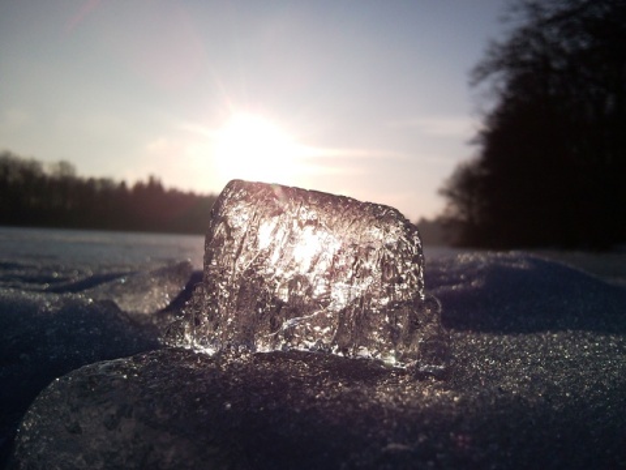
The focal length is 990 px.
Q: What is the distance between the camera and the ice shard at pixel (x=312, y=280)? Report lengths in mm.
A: 422mm
